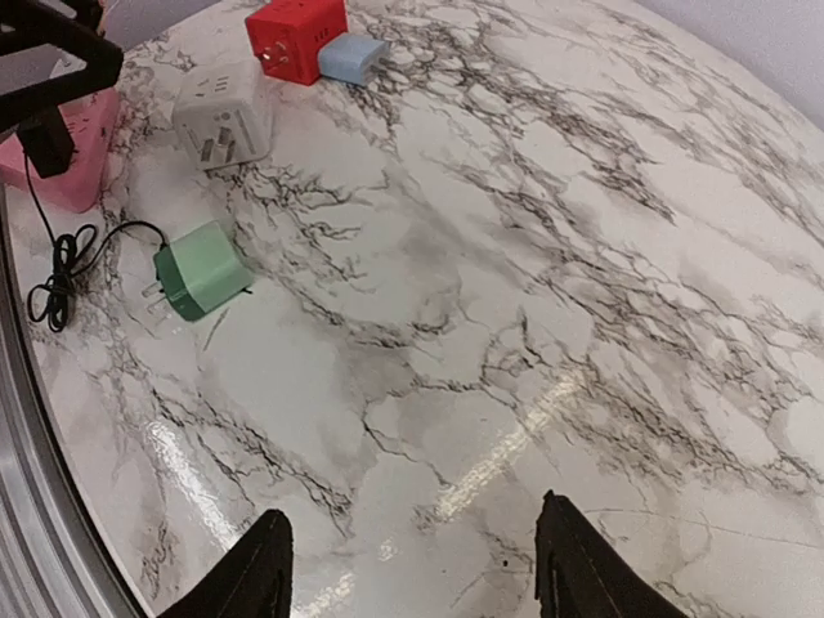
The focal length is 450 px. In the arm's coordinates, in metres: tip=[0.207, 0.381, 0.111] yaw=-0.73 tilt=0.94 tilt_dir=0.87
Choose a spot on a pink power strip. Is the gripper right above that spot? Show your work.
Pink power strip: pixel (72, 189)
Spot straight below the gripper: (413, 527)
Gap right in the image ≈ -0.247 m
Gap up in the image ≈ 0.203 m
Image right, in the arm's axes = (cos(yaw), sin(yaw)) = (cos(-0.73), sin(-0.73)) = (0.745, -0.667)
Image up, in the arm's axes = (-sin(yaw), cos(yaw)) = (0.667, 0.745)
Move = gap right × image right + gap up × image up = -0.247 × (0.745, -0.667) + 0.203 × (0.667, 0.745) = (-0.049, 0.316) m
Goal = tip + move = (0.207, 0.381) + (-0.049, 0.316) = (0.158, 0.697) m
Distance to move = √((-0.049)² + 0.316²) = 0.320 m
Lined up (within 0.02 m)? 0.320 ≥ 0.02, so no
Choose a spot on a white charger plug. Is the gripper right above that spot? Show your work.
White charger plug: pixel (222, 115)
Spot straight below the gripper: (413, 527)
Gap right in the image ≈ -0.114 m
Gap up in the image ≈ 0.224 m
Image right, in the arm's axes = (cos(yaw), sin(yaw)) = (cos(-0.73), sin(-0.73)) = (0.745, -0.667)
Image up, in the arm's axes = (-sin(yaw), cos(yaw)) = (0.667, 0.745)
Move = gap right × image right + gap up × image up = -0.114 × (0.745, -0.667) + 0.224 × (0.667, 0.745) = (0.064, 0.243) m
Goal = tip + move = (0.207, 0.381) + (0.064, 0.243) = (0.271, 0.624) m
Distance to move = √(0.064² + 0.243²) = 0.251 m
Lined up (within 0.02 m)? 0.251 ≥ 0.02, so no
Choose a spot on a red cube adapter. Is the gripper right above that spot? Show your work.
Red cube adapter: pixel (290, 31)
Spot straight below the gripper: (413, 527)
Gap right in the image ≈ -0.083 m
Gap up in the image ≈ 0.315 m
Image right, in the arm's axes = (cos(yaw), sin(yaw)) = (cos(-0.73), sin(-0.73)) = (0.745, -0.667)
Image up, in the arm's axes = (-sin(yaw), cos(yaw)) = (0.667, 0.745)
Move = gap right × image right + gap up × image up = -0.083 × (0.745, -0.667) + 0.315 × (0.667, 0.745) = (0.148, 0.290) m
Goal = tip + move = (0.207, 0.381) + (0.148, 0.290) = (0.355, 0.671) m
Distance to move = √(0.148² + 0.290²) = 0.326 m
Lined up (within 0.02 m)? 0.326 ≥ 0.02, so no
